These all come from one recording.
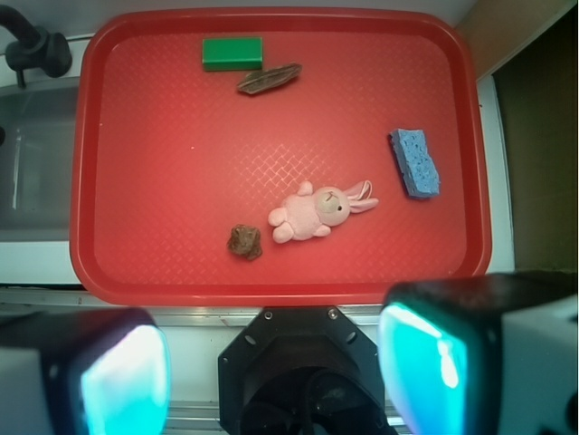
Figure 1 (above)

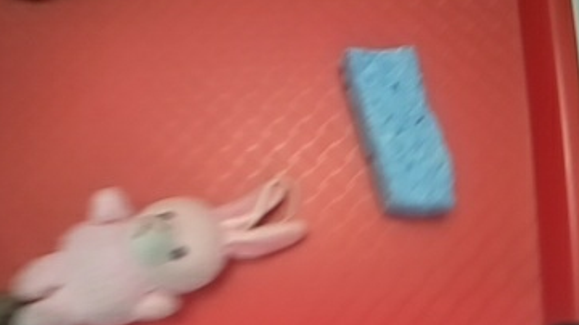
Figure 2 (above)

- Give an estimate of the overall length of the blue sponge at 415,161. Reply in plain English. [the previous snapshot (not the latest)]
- Around 6.8 centimetres, longest side.
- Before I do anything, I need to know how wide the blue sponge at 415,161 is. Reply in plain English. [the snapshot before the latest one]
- Best guess: 3.1 centimetres.
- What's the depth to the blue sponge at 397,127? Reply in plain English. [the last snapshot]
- Close to 19.6 centimetres.
